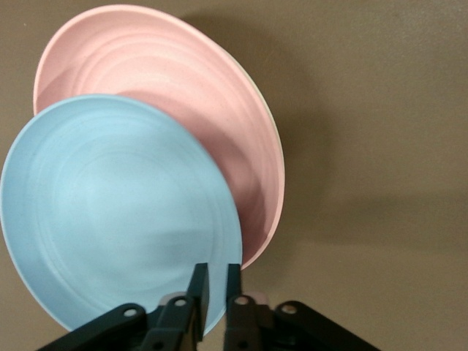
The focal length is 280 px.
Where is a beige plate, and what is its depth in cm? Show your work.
Position in the image: (268, 114)
Edges: (59, 30), (283, 195)
Span in pixels = √((283 − 59)² + (195 − 30)²) = 278 px
Actual span ≈ 16.8 cm
Depth = focal length × actual span / span in pixels = 280 × 16.8 / 278 = 16.9 cm
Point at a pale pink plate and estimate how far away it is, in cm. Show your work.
Position in the image: (168, 80)
Edges: (59, 30), (283, 195)
Span in pixels = √((283 − 59)² + (195 − 30)²) = 278 px
Actual span ≈ 16.8 cm
Depth = focal length × actual span / span in pixels = 280 × 16.8 / 278 = 16.9 cm
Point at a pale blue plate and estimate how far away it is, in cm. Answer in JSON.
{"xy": [117, 212], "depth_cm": 20.7}
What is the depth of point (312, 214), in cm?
20.3
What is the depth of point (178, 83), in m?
0.19
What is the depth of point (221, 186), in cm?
16.8
